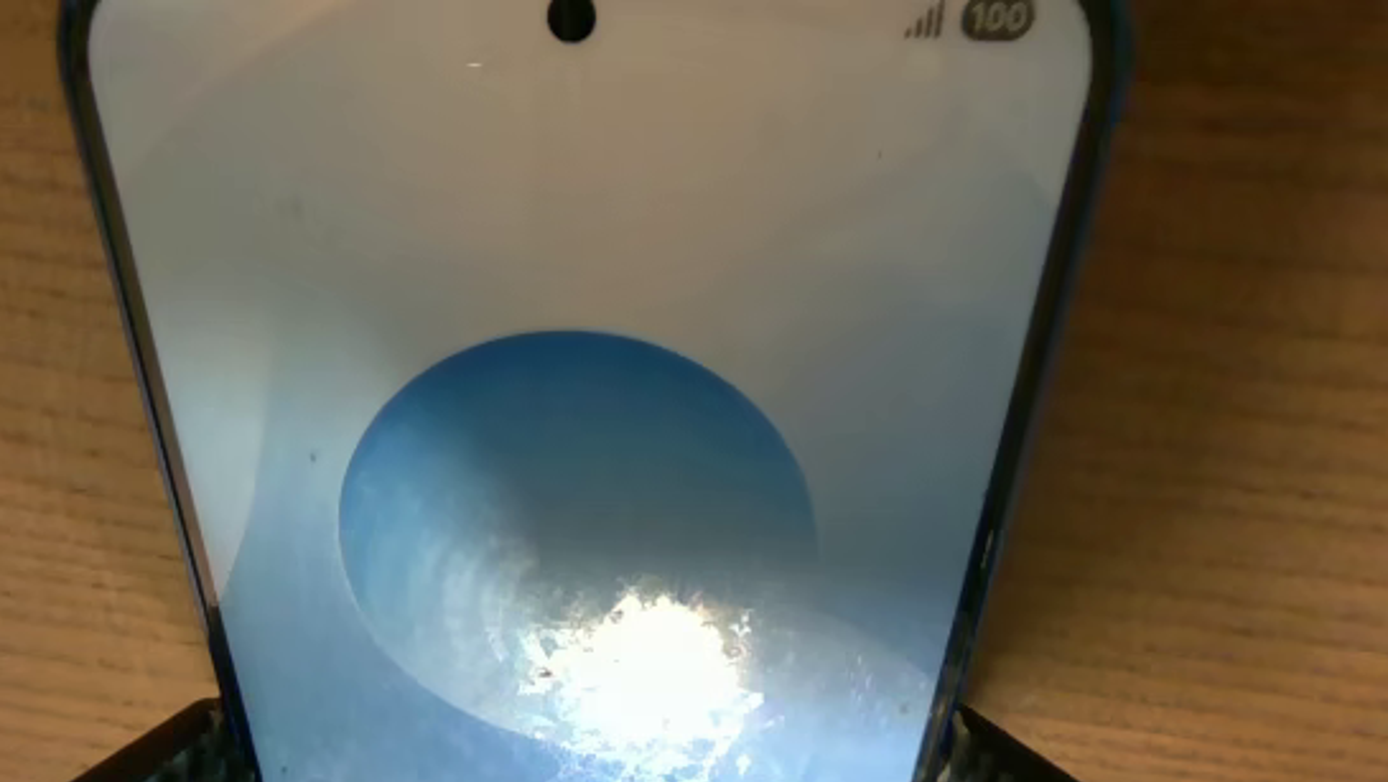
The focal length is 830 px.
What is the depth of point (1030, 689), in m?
0.089
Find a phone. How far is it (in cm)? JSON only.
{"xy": [594, 268], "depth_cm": 6.1}
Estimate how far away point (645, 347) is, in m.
0.064
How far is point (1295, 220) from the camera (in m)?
0.065
